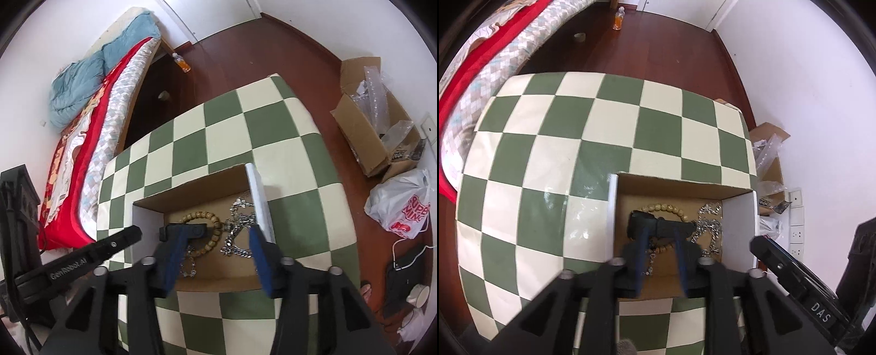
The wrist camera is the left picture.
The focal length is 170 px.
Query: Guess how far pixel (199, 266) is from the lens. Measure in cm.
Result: Around 22.8 cm
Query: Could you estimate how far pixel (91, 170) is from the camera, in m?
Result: Around 0.497 m
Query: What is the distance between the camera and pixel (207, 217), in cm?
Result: Around 24.0 cm
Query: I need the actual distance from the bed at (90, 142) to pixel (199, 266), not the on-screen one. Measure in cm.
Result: Around 69.4 cm
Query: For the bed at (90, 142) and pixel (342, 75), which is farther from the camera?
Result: The bed at (90, 142)
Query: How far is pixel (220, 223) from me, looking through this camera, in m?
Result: Around 0.232 m
